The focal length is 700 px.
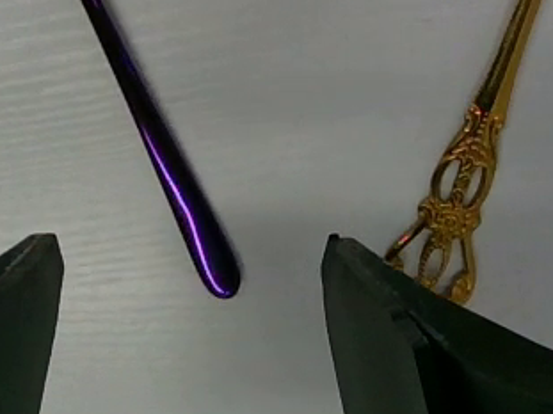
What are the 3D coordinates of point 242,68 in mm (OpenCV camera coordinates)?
(-9, -37, 183)

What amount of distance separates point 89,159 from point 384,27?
87 millimetres

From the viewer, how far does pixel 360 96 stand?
0.185 metres

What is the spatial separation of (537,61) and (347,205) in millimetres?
60

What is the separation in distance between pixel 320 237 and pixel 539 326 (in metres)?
0.065

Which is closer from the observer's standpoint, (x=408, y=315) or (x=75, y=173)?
(x=408, y=315)

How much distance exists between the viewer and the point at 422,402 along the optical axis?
86 mm

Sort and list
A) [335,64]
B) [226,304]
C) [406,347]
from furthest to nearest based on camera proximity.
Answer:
[226,304] → [335,64] → [406,347]

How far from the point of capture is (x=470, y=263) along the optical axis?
199mm

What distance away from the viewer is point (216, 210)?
19.7cm

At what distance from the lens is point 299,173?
0.193m

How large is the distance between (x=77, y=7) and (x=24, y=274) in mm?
91

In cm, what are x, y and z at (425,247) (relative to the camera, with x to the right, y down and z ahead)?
(4.0, 1.1, 19.9)

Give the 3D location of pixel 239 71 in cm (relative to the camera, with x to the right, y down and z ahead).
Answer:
(-1.0, -3.6, 18.4)

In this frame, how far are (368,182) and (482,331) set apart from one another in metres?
0.100

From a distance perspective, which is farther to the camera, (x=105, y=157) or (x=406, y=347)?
(x=105, y=157)

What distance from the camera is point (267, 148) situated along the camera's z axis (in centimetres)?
19.1

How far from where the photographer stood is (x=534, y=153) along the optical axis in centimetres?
18.9

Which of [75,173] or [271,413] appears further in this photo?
[271,413]

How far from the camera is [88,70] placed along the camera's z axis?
18.4 centimetres

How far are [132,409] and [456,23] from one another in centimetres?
14.8

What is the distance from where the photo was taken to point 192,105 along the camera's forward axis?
0.187 m

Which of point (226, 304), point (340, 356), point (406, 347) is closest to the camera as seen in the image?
point (406, 347)
